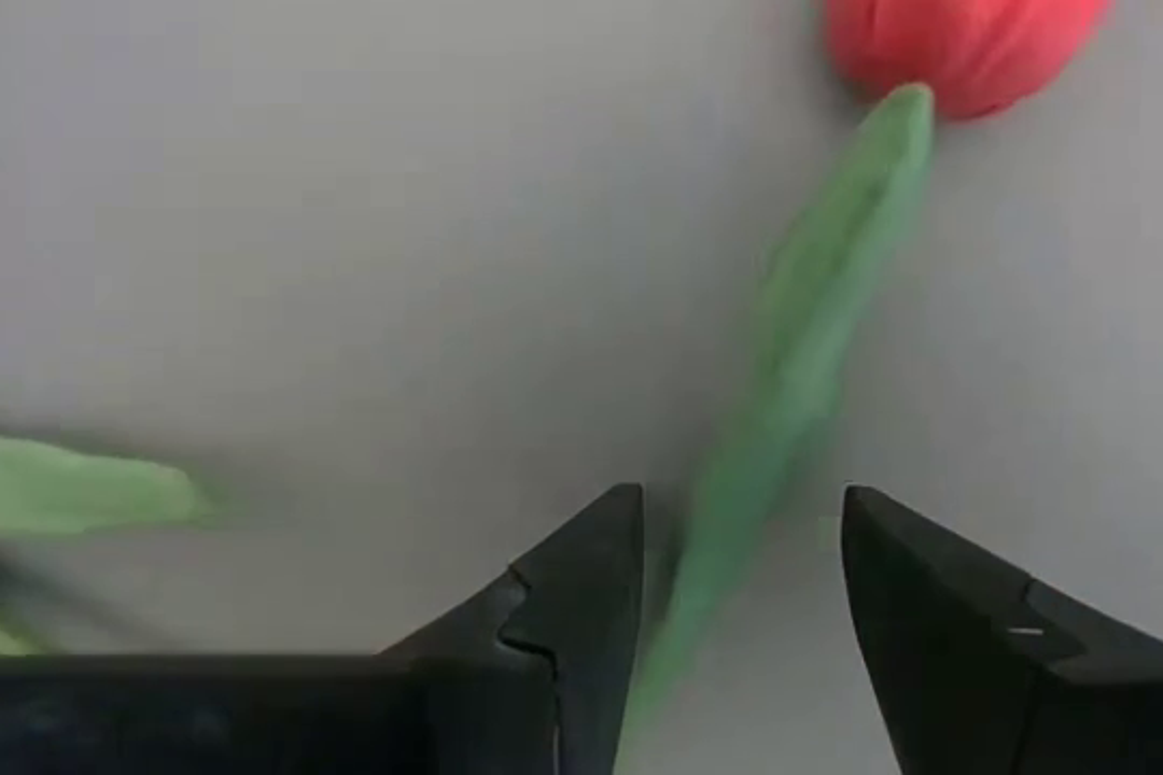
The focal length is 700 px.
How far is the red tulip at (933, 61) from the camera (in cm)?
7.9
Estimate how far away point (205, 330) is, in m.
0.097
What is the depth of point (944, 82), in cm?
7.9
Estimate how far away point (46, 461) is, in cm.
9.3
